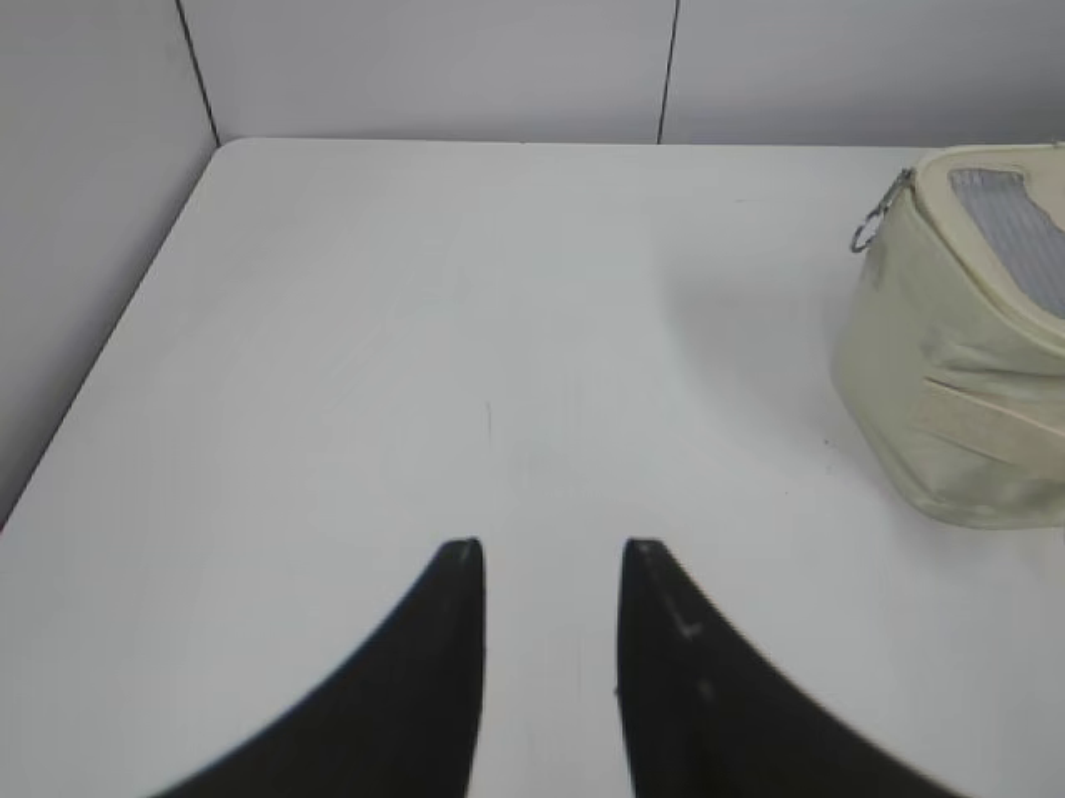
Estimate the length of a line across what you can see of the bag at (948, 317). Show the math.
Real span: about 19.2 cm
Edge pixels: (948, 148), (948, 522)
Span in the image = 522 - 148 = 374 px
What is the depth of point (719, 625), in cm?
9.0
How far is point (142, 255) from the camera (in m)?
0.609
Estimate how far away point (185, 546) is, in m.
0.416
